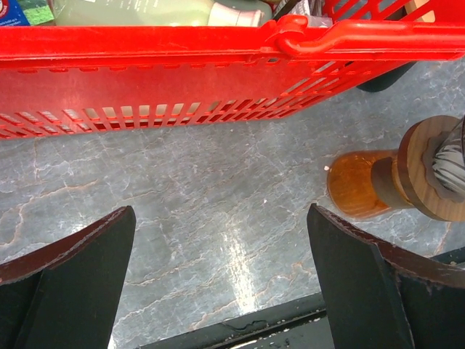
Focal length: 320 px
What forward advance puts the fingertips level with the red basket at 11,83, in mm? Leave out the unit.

77

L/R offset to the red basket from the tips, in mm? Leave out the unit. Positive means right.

-123

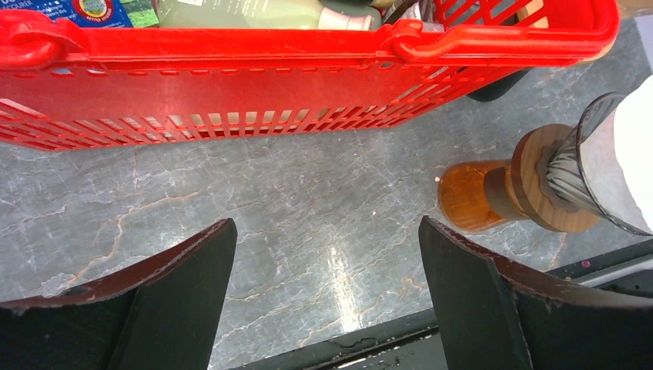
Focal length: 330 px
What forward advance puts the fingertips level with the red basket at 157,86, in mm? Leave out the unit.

89

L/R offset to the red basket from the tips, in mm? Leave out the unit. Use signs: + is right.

-101

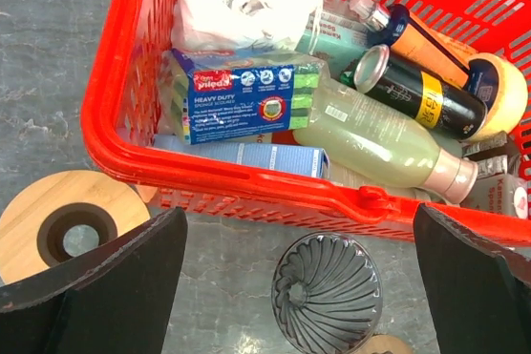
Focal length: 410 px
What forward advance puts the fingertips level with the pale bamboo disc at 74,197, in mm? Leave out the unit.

125

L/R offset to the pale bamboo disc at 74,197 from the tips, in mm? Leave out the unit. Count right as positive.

-197

